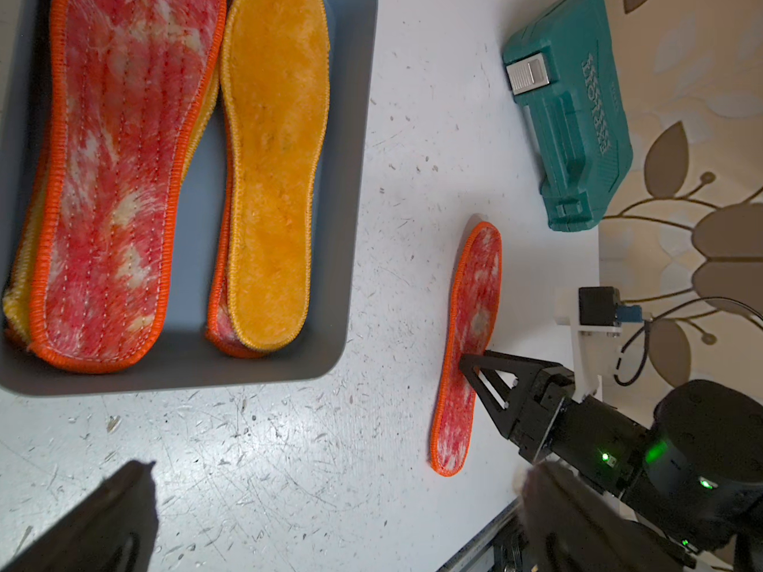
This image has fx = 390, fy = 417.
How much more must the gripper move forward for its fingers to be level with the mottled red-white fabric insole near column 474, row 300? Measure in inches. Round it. About 11 in.
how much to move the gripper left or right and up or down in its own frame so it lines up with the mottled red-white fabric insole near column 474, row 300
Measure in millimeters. Right by 138 mm, down by 130 mm.
